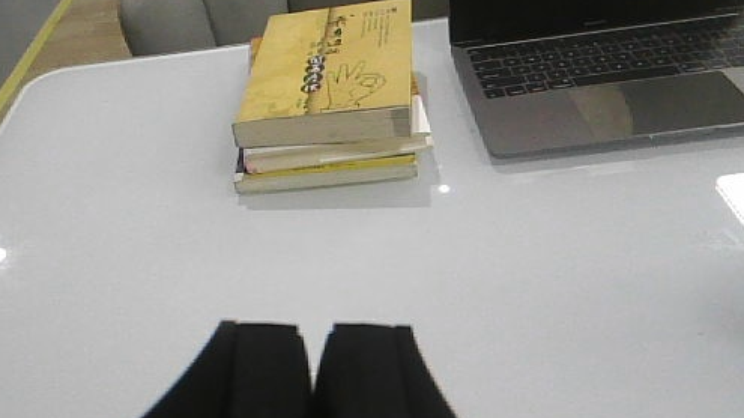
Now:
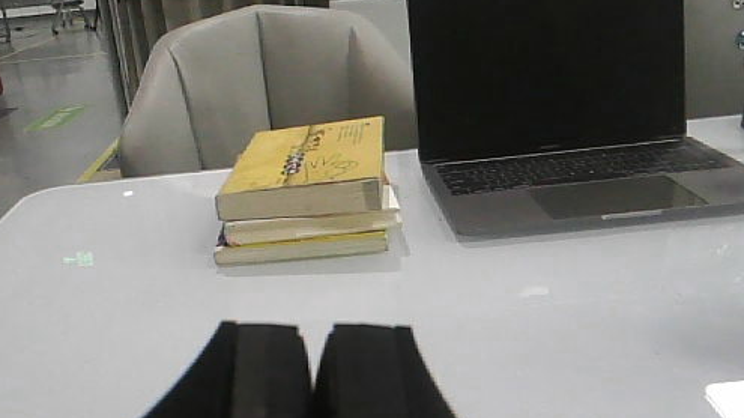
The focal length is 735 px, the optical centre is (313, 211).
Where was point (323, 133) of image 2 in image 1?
[345, 21]
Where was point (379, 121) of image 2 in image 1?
[407, 4]
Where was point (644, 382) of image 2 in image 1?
[682, 372]
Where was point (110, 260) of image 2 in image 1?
[126, 180]
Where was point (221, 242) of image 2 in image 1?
[241, 169]
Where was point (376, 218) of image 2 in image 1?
[405, 143]
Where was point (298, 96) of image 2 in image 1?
out of view
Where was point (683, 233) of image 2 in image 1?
[735, 158]
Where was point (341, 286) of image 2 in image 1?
[369, 226]
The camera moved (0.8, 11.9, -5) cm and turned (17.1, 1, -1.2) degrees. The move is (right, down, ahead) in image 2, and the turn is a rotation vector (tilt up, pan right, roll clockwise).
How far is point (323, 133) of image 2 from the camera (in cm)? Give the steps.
In image 1: (345, 21)
Lens distortion: small
Without the rotation = (345, 21) rotated by (-17.1, -1, 1.2) degrees = (333, 245)
Parallax in y = 245 - 133 = 112 px
Pixels from centre = 245 - 211 = 34 px
Depth = (focal length × move down - pixels from centre × move ahead) / parallax = (735 × 11.9 - 34 × (-5)) / 112 = (8746.5 - (-170)) / 112 = 8916.5 / 112 = 79.6 cm
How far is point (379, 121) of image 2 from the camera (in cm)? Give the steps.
In image 1: (407, 4)
Lens distortion: small
Without the rotation = (407, 4) rotated by (-17.1, -1, 1.2) degrees = (393, 231)
Parallax in y = 231 - 121 = 110 px
Pixels from centre = 231 - 211 = 20 px
Depth = (focal length × move down - pixels from centre × move ahead) / parallax = (735 × 11.9 - 20 × (-5)) / 110 = (8746.5 - (-100)) / 110 = 8846.5 / 110 = 80.4 cm
